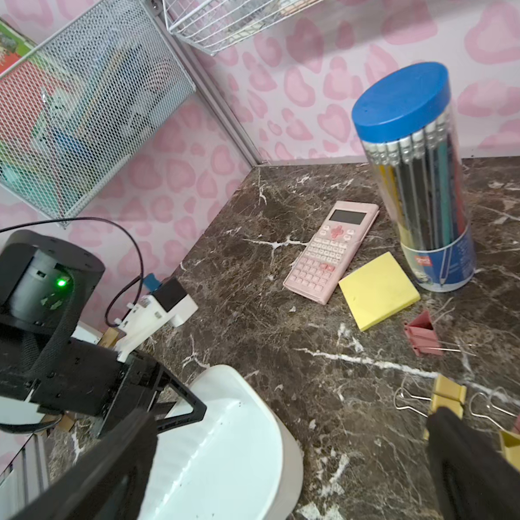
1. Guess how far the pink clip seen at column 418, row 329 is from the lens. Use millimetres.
268 millimetres
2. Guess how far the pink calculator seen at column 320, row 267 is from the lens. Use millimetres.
418 millimetres
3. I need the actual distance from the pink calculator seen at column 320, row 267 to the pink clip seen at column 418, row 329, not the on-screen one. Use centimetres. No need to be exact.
17 centimetres
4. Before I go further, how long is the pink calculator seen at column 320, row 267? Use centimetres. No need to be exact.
16 centimetres
